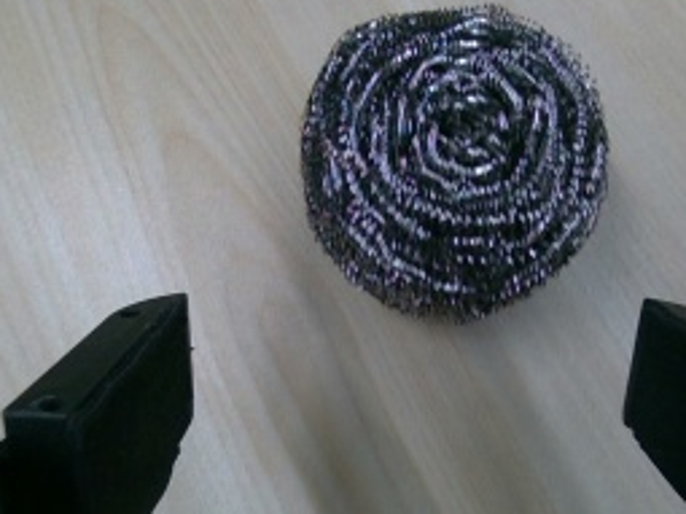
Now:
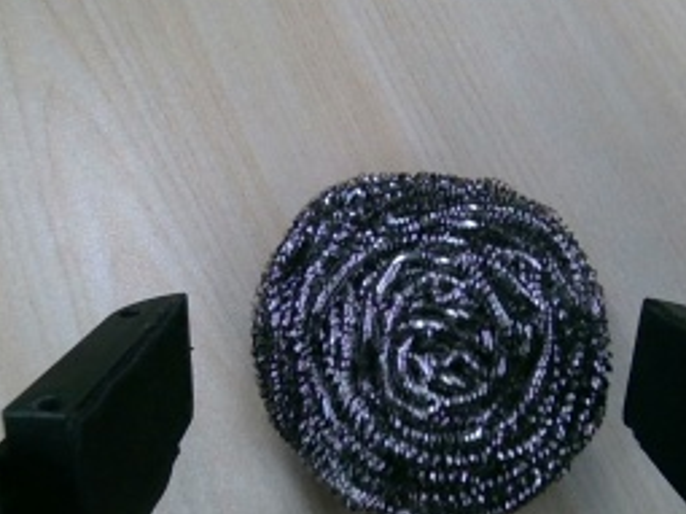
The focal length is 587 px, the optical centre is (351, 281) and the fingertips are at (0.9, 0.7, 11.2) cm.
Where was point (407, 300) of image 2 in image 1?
[433, 95]
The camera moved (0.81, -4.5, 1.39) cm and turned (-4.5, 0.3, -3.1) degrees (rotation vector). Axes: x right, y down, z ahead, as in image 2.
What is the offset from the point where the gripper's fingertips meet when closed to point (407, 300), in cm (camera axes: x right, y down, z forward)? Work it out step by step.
In image 1: (433, 95)
Lens distortion: small
Without the rotation = (433, 95) rotated by (4.5, -0.3, 3.1) degrees = (444, 48)
Shift in y = 48 − 300 = -252 px
Pixels from centre = 48 − 281 = -233 px
Depth = (focal length × move down − pixels from centre × move ahead) ÷ shift = (587 × (-4.5) − (-233) × 1.39) ÷ (-252) = (-2641.5 − (-323.87)) ÷ (-252) = -2317.63 ÷ (-252) = 9.2 cm
Right of the camera = (x − centre x) × depth ÷ focal length = (407 − 351) × 9.2 ÷ 587 = 0.9 cm
Down from the camera = (y − centre y) × depth ÷ focal length = (300 − 281) × 9.2 ÷ 587 = 0.3 cm
From the fingertips = (right, down, depth) − fingertips = (0.9, 0.3, 9.2) − (0.9, 0.7, 11.2) = (0.0, -0.4, -2.0) cm
Between the fingers? yes
